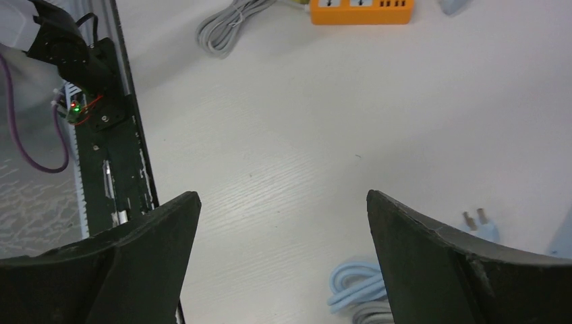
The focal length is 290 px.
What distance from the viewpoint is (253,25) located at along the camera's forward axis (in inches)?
20.41

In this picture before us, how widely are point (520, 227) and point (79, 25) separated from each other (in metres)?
0.816

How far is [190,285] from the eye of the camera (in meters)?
0.404

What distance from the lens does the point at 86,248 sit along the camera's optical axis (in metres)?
0.077

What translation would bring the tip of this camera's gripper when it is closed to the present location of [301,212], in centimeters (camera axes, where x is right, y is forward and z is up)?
(2.5, 25.5, -5.2)

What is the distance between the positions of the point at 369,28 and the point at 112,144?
1.548 ft

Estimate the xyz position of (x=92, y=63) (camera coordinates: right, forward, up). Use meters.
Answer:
(-0.316, 0.475, 0.163)

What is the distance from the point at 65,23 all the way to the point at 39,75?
0.241 metres

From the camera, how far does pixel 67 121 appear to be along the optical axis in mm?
513

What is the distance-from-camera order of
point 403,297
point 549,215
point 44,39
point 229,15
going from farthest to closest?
point 229,15, point 44,39, point 549,215, point 403,297

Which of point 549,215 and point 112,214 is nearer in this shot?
point 549,215

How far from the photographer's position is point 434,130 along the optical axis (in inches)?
15.86

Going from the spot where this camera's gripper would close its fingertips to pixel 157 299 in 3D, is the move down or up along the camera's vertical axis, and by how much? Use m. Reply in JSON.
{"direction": "down", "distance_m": 0.031}

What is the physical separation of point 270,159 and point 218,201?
0.099 metres

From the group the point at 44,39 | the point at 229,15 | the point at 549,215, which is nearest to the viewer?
the point at 549,215

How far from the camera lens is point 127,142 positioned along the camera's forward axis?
0.493 m

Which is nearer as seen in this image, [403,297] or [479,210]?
[403,297]

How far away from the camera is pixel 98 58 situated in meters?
0.546

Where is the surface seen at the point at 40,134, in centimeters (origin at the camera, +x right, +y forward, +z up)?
(-45.3, 53.6, 5.3)

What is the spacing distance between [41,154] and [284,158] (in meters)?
0.448

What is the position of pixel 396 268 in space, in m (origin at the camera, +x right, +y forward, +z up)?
(0.042, 0.110, -0.040)

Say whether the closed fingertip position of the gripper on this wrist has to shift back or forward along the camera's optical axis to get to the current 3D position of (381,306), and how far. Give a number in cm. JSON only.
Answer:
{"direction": "forward", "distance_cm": 18.2}

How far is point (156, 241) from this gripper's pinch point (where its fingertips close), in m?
0.066

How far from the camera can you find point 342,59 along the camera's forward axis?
0.464 metres

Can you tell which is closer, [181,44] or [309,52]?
[309,52]

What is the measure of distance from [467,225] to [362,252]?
132 millimetres

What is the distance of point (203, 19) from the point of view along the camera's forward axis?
0.547 metres
